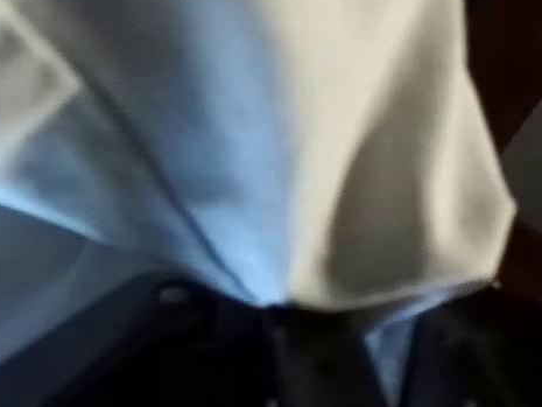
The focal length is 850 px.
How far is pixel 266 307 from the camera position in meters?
0.122

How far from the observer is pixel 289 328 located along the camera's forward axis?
109mm

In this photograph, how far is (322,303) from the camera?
4.76 inches

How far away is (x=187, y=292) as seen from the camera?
121 millimetres

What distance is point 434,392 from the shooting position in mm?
117

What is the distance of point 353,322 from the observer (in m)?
0.116

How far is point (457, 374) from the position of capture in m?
0.107

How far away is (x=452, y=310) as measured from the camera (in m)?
0.120
